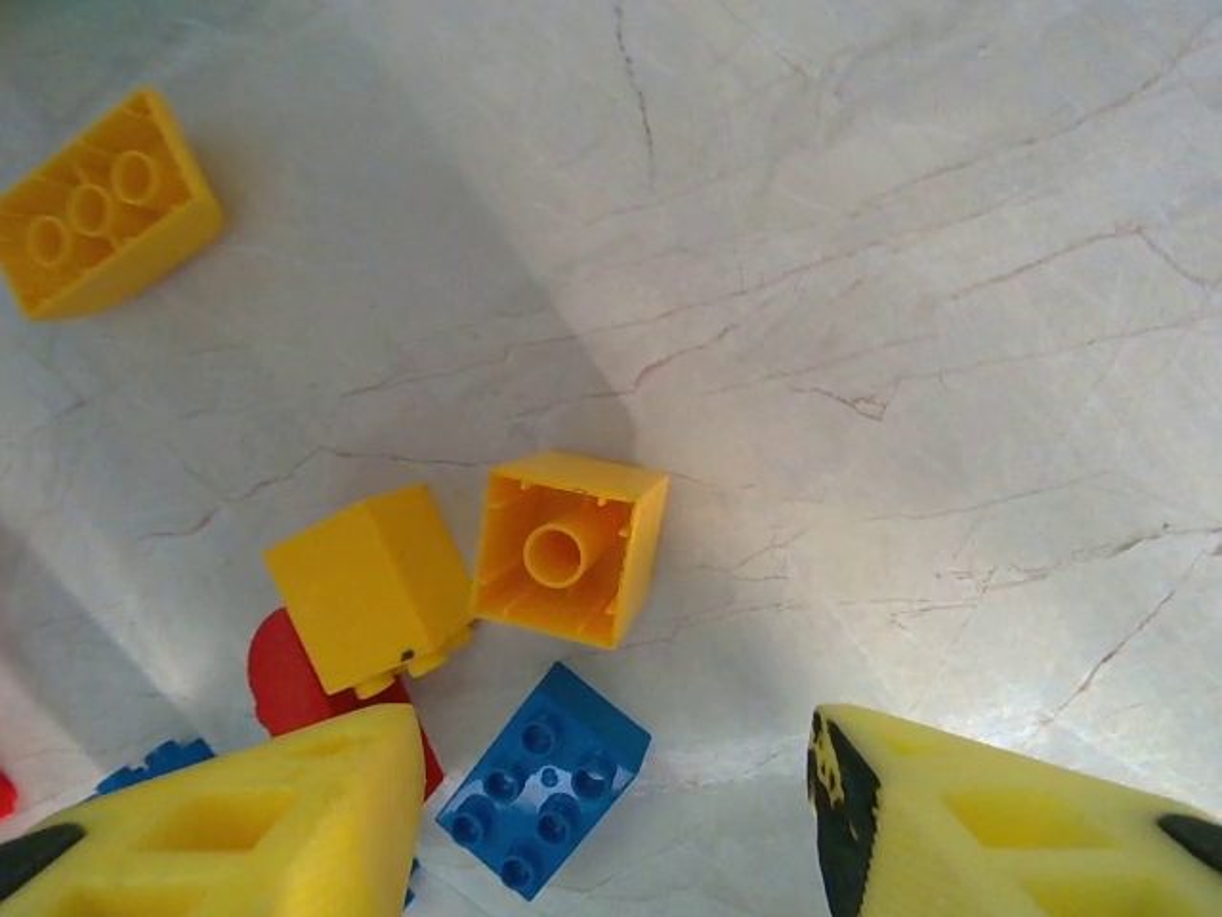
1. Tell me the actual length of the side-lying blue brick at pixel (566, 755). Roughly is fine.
2 inches
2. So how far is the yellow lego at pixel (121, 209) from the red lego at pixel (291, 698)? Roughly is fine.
5 inches
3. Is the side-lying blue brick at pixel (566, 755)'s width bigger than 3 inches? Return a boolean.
false
